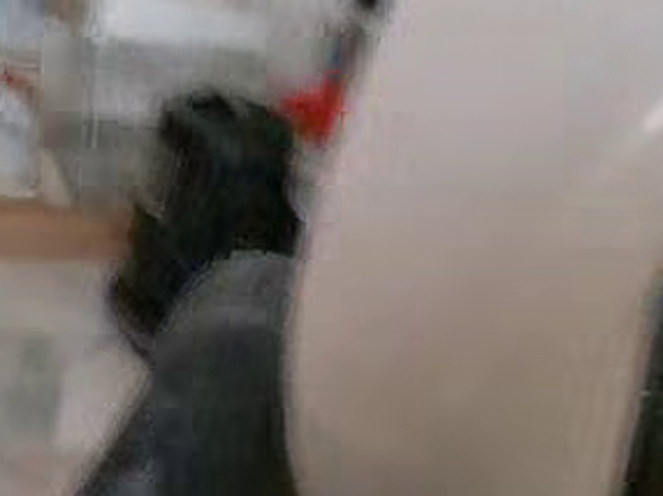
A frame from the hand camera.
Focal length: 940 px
Estimate how far from the lens the spot at (571, 114) is. Answer in a sentence.
Answer: The depth is 8.0 centimetres.
4 centimetres — is the spot at (585, 142) closer than that to the camera? (Y/N)
Answer: N.
Checking: how far is the spot at (323, 446) from my camera right now? Tell me briefly.
Answer: 6.3 centimetres.
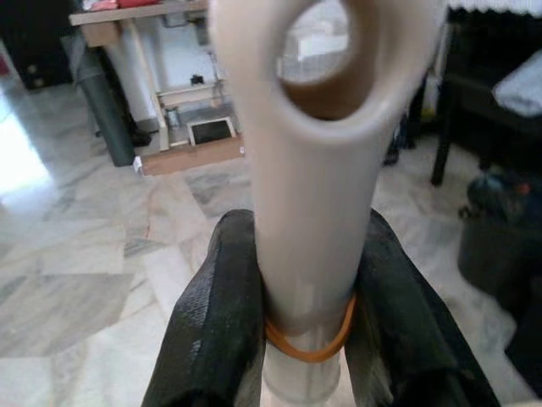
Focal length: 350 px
Estimate how far from the lens the spot at (182, 252) is. Answer in a sentence.
Answer: The depth is 123.4 centimetres.
9 centimetres — is the spot at (345, 253) closer than that to the camera? (Y/N)
Answer: Y.
Checking: how far is the spot at (325, 367) from my camera right now? Tell me briefly.
Answer: 8.5 centimetres.
